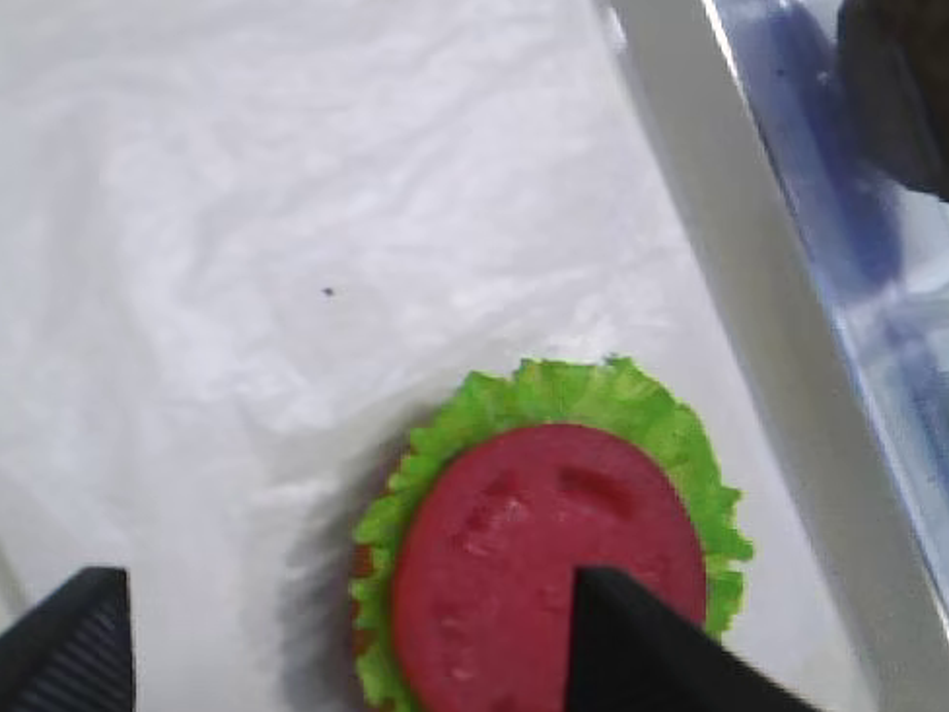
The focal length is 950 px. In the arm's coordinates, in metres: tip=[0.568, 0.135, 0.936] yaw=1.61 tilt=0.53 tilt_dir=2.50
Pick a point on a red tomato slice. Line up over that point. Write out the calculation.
Red tomato slice: pixel (543, 576)
Where the gripper would land: (185, 548)
Error right in the picture ≈ 0.080 m
Error up in the picture ≈ -0.007 m
Picture right, in the arm's axes = (cos(yaw), sin(yaw)) = (cos(1.61), sin(1.61)) = (-0.039, 0.999)
Picture up, in the arm's axes = (-sin(yaw), cos(yaw)) = (-0.999, -0.039)
Move = error right × picture right + error up × picture up = 0.080 × (-0.039, 0.999) + (-0.007) × (-0.999, -0.039) = (0.004, 0.080) m
Target = tip + move = (0.568, 0.135) + (0.004, 0.080) = (0.572, 0.215) m
Length of the move = √(0.004² + 0.080²) = 0.080 m
Lined up before the move (within 0.02 m)? 0.080 ≥ 0.02, so no
